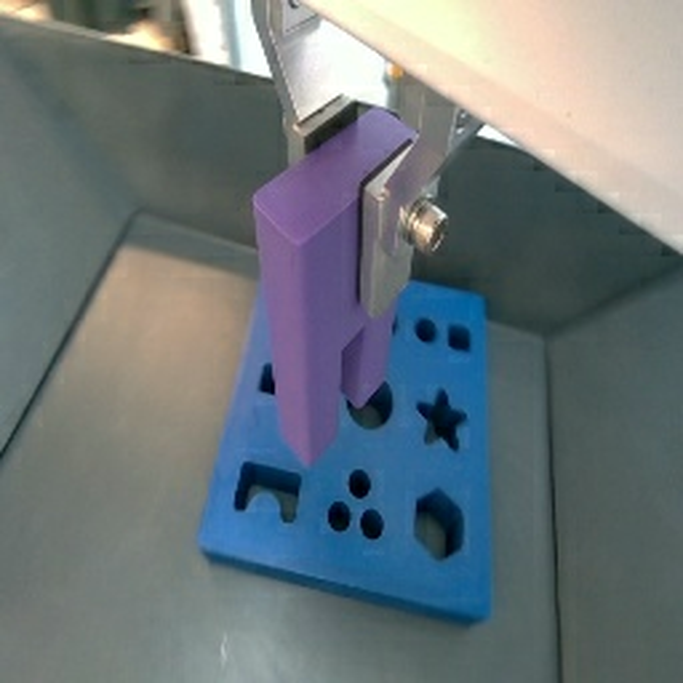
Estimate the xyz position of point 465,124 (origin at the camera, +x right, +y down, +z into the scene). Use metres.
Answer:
(0.031, -0.039, 0.098)

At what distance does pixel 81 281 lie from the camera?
0.457m

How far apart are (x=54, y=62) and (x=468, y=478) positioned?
20.51 inches

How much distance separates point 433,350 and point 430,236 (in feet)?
0.972

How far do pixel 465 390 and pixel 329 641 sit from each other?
7.95 inches

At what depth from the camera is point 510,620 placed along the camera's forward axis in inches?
14.02

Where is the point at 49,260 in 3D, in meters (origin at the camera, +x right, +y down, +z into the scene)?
(-0.302, -0.065, 0.437)

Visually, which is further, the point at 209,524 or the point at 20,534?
the point at 20,534

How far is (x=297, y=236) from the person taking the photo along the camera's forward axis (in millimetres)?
114

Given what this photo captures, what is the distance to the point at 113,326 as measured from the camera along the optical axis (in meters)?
0.448

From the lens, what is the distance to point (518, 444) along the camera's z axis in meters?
0.421

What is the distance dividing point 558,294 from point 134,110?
478 mm

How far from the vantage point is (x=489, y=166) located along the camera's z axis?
0.389 metres

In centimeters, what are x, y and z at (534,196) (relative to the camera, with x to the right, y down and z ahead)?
(19.0, -10.3, 39.1)

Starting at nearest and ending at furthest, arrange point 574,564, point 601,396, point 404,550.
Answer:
point 404,550
point 574,564
point 601,396

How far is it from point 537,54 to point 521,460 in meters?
0.403

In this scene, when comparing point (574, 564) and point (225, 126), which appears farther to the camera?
point (225, 126)

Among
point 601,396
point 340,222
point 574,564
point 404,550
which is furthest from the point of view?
point 601,396

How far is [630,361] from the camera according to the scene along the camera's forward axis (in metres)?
0.389

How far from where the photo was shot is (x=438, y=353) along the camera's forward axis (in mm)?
399

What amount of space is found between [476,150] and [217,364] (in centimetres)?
30.1

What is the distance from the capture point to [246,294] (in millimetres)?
474

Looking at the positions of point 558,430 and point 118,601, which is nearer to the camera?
point 118,601
